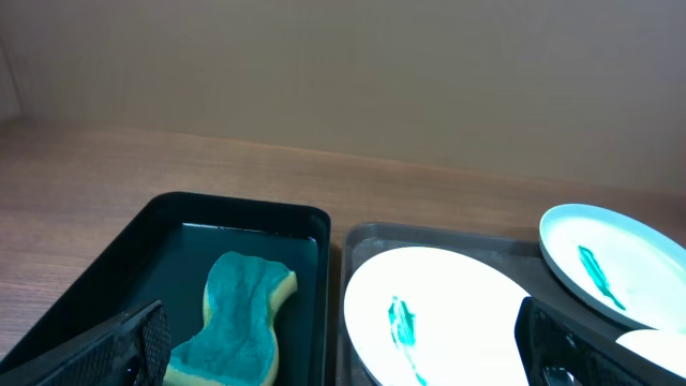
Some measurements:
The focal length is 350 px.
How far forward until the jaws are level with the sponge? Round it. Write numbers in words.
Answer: nine centimetres
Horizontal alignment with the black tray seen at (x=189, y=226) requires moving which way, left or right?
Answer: left
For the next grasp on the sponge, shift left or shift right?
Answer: left
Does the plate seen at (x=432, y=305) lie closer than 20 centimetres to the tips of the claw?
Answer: no
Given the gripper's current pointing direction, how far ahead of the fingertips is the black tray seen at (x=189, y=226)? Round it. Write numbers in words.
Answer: twenty-five centimetres
